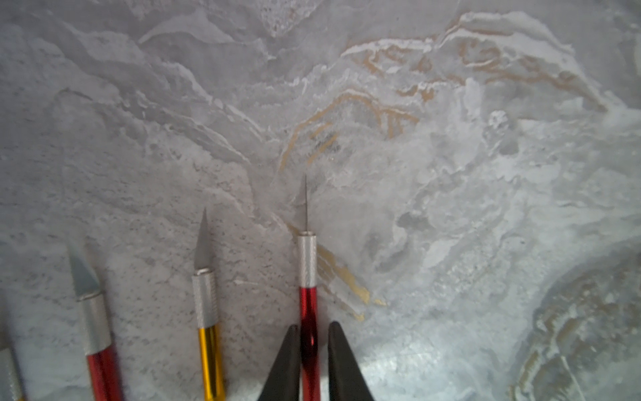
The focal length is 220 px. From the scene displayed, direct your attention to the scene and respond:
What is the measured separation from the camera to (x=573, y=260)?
0.349 ft

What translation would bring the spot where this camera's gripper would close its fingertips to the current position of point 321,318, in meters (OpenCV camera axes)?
(0.003, -0.004, 0.003)

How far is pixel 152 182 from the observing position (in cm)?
9.3

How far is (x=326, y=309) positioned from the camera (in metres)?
0.098

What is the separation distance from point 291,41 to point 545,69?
0.118 m

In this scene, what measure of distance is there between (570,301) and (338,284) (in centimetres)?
11.2

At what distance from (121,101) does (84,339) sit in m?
0.091

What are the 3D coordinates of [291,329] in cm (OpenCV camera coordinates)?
(-0.9, 4.6, 8.8)

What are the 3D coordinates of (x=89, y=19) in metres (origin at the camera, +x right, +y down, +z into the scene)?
(-0.091, -0.071, 0.091)

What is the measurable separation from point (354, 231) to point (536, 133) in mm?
96

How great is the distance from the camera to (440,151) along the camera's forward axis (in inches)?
3.99

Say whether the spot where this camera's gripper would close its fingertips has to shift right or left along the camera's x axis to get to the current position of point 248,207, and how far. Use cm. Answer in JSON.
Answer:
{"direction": "left", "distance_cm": 2.9}

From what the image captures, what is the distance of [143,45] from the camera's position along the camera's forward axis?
0.092 meters

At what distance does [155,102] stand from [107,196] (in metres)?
0.041

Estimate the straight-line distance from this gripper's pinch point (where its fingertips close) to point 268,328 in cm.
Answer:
2.0

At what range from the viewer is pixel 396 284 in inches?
3.96

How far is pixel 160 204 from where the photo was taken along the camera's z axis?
9.3 centimetres

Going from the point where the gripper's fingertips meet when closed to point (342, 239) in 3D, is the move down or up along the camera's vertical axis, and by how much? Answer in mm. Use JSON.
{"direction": "up", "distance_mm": 36}

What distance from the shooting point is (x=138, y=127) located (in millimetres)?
93

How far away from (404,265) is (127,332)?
0.121 meters

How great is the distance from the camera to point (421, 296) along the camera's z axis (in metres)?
0.101

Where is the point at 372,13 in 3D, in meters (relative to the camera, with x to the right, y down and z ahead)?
(0.025, -0.079, 0.099)
